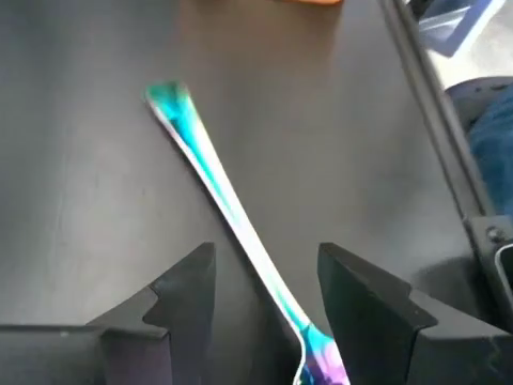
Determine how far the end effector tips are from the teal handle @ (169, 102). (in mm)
101 millimetres.
